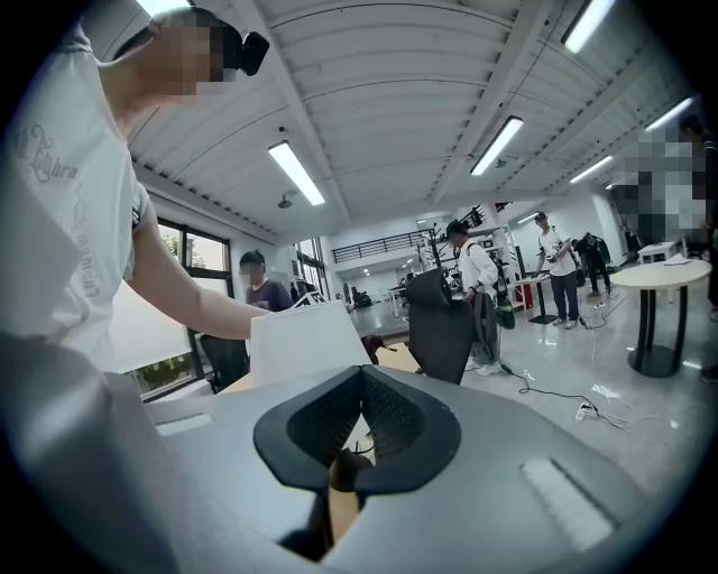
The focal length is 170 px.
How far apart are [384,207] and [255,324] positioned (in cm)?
388.7

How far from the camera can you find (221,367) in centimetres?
136.8

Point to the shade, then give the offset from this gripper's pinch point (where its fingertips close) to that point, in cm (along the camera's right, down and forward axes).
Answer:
(306,342), offset (-5.7, 1.6, 8.0)

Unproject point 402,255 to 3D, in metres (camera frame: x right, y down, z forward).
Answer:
(1.111, -0.778, 4.526)

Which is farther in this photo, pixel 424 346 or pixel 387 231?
pixel 387 231

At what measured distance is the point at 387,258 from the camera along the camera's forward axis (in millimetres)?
4629

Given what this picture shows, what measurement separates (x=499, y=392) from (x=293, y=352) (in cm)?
177.1

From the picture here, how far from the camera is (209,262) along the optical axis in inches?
88.85

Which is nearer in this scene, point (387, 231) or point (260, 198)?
point (260, 198)

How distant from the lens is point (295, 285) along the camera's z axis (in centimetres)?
397.8

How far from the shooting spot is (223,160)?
1.371 metres

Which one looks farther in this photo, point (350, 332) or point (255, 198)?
point (255, 198)

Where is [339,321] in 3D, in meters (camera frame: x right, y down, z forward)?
(-0.029, 0.050, 0.218)

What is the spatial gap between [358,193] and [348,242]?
6.713 ft

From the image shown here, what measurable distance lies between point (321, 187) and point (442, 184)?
7.207 ft

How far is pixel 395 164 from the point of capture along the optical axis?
7.362ft

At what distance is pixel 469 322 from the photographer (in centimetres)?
46.3

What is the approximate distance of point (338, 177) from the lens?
2.237m
